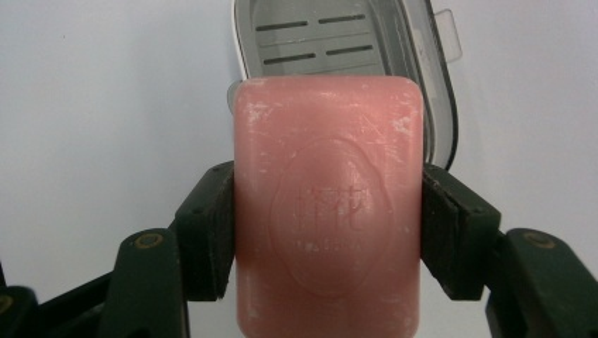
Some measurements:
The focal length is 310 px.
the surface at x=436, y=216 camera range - 7.1 cm
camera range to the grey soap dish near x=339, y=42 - 18.0 cm
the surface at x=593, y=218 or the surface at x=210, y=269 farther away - the surface at x=593, y=218
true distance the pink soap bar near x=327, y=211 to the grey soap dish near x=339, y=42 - 14.0 cm
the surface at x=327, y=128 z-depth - 6.8 cm
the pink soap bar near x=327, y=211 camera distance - 7.0 cm
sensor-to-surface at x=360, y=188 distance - 6.9 cm
